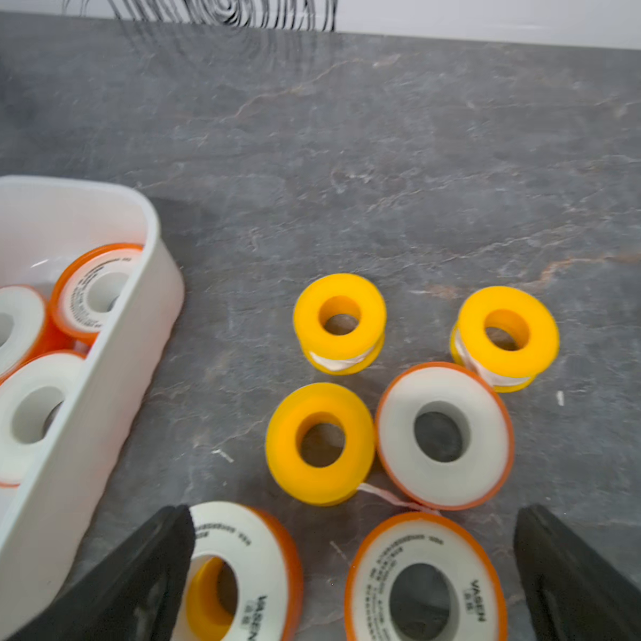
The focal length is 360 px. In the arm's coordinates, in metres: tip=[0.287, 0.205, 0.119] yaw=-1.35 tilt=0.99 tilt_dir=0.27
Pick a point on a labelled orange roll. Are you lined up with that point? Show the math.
Labelled orange roll: at (425, 583)
Spot straight below the gripper: (369, 531)
Error right in the picture ~ 0.027 m
Error up in the picture ~ -0.020 m
Picture right, in the arm's axes = (cos(yaw), sin(yaw)) = (cos(-1.35), sin(-1.35)) = (0.219, -0.976)
Picture up, in the arm's axes = (-sin(yaw), cos(yaw)) = (0.976, 0.219)
Move = error right * picture right + error up * picture up = 0.027 * (0.219, -0.976) + (-0.020) * (0.976, 0.219) = (-0.014, -0.031) m
Target = tip + move = (0.287, 0.205) + (-0.014, -0.031) = (0.273, 0.174) m
Length of the move = sqrt((-0.014)**2 + (-0.031)**2) = 0.034 m
Lined up (within 0.02 m)? 0.034 >= 0.02, so no
